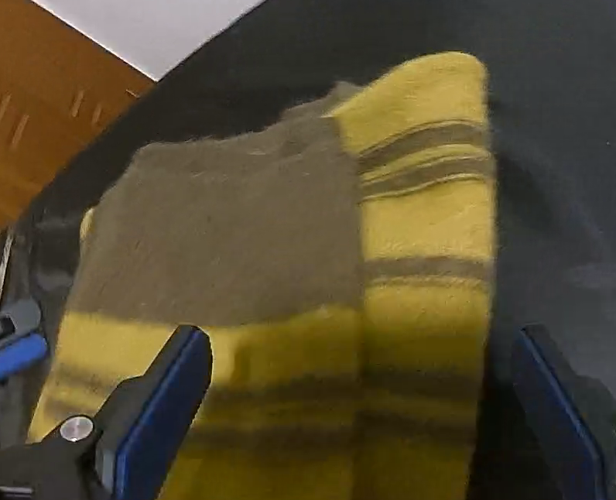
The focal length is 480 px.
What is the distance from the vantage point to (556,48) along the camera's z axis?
165 millimetres

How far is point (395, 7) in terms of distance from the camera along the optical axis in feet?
0.77

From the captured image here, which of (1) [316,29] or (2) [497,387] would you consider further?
(1) [316,29]

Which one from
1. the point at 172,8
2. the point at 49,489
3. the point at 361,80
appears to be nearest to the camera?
the point at 49,489

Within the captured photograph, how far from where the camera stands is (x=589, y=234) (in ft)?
0.46

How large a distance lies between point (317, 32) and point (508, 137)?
156 mm

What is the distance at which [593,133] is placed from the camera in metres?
0.15

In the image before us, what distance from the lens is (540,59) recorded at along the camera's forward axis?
0.555ft

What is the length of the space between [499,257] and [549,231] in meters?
0.02

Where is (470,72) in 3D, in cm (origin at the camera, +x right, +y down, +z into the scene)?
(6.7, -7.4, 18.1)

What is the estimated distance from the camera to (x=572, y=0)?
16.4 centimetres

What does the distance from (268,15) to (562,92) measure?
0.23 m

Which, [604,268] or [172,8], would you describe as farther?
[172,8]

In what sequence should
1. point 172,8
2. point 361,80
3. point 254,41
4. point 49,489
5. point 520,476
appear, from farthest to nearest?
point 172,8
point 254,41
point 361,80
point 520,476
point 49,489

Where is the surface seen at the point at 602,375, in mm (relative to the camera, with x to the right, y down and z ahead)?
(91, 42, 127)

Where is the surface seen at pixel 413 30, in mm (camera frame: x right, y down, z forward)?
(53, -112, 221)

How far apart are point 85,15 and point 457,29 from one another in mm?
1655

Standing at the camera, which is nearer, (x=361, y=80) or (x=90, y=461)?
(x=90, y=461)

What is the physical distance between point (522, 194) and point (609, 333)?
6.1cm

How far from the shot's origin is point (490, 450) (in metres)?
0.14

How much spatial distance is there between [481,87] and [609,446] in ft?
0.50

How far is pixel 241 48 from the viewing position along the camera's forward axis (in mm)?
330

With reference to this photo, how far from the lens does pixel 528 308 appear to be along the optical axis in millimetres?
149
